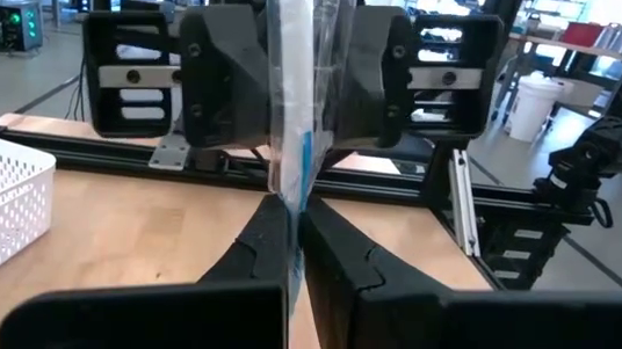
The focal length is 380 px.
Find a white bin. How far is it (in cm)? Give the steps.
Pixel: (541, 89)
Endpoints: (525, 140), (543, 78)
Size in pixels = sqrt((543 - 525)**2 + (140 - 78)**2) = 65 px
Physical size ~ 61.1 cm
Distance from the camera = focal length * physical size / size in pixels = 380 * 61.1 / 65 = 357.2 cm
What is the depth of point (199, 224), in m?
0.471
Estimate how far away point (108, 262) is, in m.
0.389
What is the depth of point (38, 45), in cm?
423.3
